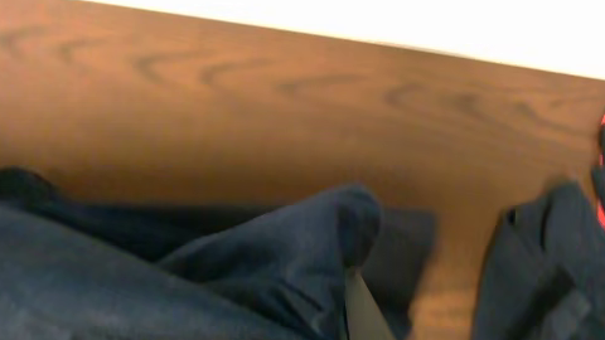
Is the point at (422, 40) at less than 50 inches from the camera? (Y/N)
Y

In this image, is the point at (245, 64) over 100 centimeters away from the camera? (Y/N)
N

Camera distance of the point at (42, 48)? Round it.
57 centimeters

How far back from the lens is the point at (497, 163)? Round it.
47 centimeters

